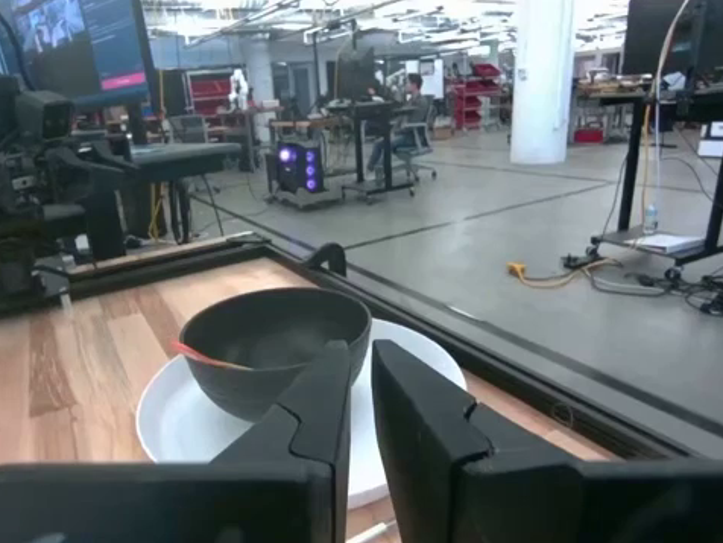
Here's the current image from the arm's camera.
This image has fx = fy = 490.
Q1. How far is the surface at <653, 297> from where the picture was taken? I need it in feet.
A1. 8.8 feet

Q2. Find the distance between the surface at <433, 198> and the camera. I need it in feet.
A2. 16.1 feet

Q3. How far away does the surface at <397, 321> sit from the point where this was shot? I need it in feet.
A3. 1.8 feet

